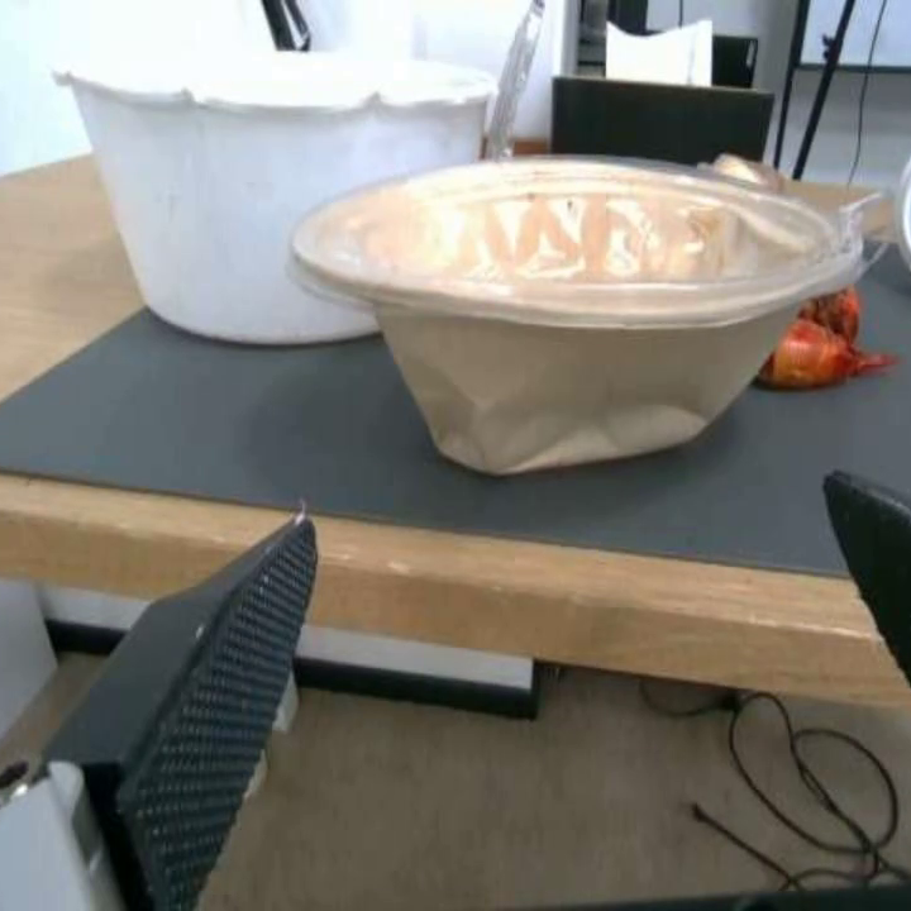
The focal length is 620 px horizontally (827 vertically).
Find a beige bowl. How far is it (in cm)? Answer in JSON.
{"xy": [578, 315], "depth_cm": 16.3}
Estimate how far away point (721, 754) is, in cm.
111.2
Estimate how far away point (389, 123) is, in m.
0.27
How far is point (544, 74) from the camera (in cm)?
69.5
